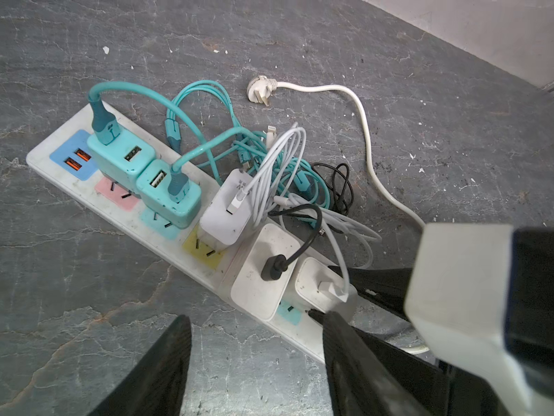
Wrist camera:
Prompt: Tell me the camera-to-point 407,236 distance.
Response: ~0.323 meters.

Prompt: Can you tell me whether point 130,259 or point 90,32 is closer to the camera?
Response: Point 130,259.

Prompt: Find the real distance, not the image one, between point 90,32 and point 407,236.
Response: ~0.453 meters.

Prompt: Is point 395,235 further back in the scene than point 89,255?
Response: Yes.

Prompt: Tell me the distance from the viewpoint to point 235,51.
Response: ~0.313 meters.

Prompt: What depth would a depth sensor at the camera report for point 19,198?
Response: ~0.180 meters.

